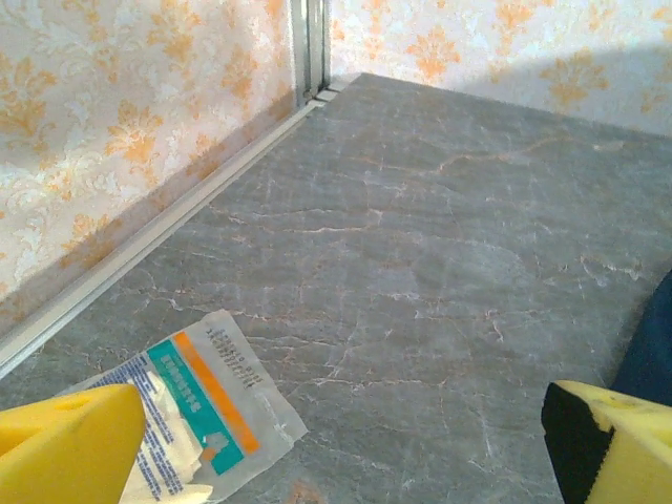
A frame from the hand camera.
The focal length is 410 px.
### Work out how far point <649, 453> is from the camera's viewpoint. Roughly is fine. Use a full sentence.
From the viewpoint of this photo, point <649, 453> is 6 cm away.

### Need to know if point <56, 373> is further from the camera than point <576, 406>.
yes

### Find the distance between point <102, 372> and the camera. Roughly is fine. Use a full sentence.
The depth of point <102, 372> is 22 cm.

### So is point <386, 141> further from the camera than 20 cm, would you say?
yes

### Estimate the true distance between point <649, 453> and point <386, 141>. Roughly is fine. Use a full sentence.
distance from point <649, 453> to point <386, 141> is roughly 35 cm

